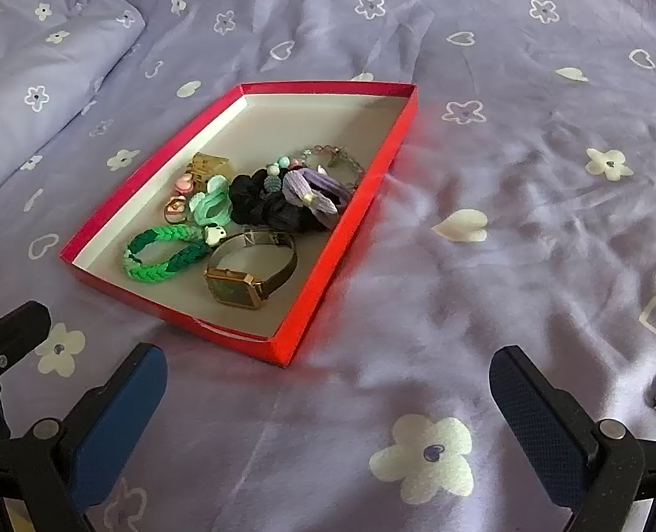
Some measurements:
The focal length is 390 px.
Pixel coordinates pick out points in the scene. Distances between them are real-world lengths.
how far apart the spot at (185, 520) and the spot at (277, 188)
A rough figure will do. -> 0.23 metres
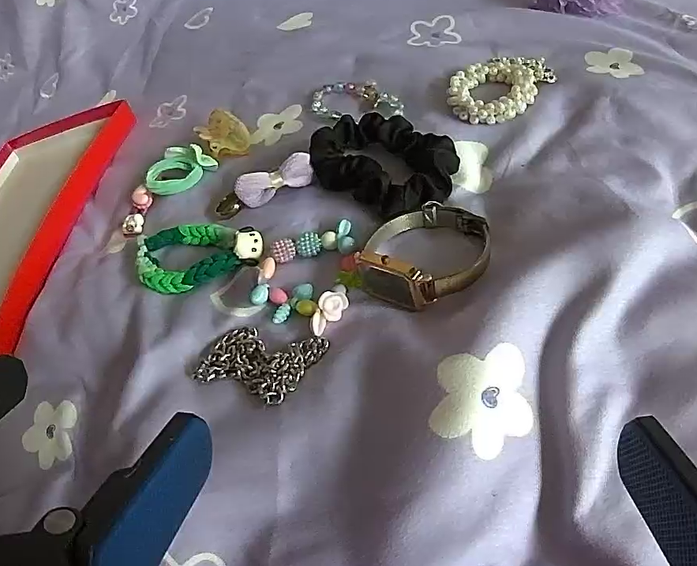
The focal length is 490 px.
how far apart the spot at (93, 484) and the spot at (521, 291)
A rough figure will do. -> 0.22 metres
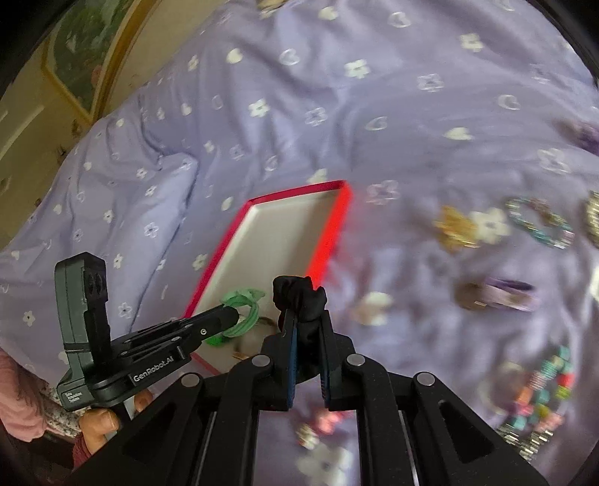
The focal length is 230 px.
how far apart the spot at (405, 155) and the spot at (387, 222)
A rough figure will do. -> 0.11 metres
